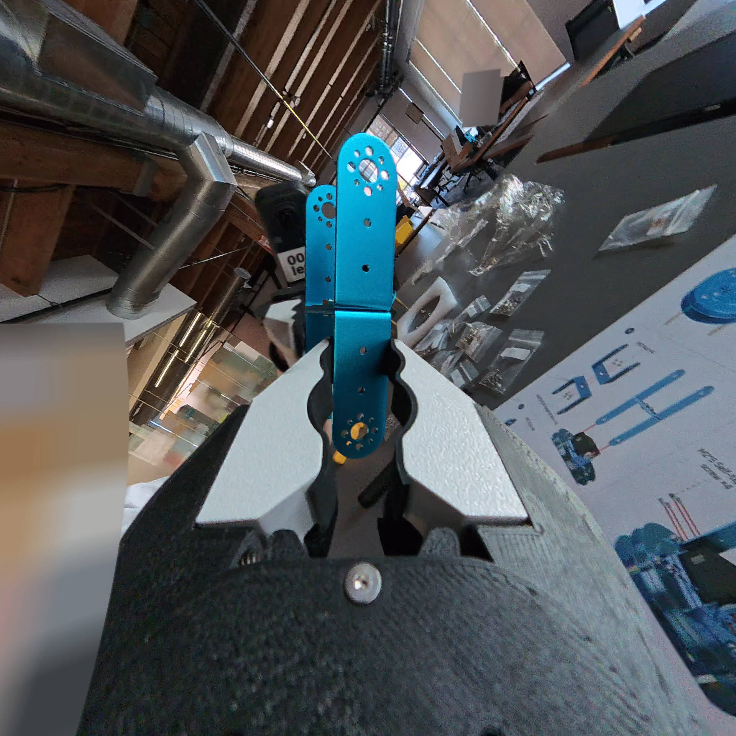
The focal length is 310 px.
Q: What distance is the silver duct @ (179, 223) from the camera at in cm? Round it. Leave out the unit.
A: 272
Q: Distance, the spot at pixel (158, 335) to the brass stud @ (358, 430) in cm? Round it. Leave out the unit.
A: 492
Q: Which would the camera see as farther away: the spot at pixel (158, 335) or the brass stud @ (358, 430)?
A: spot at pixel (158, 335)
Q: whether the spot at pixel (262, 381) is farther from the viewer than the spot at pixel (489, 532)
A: Yep.
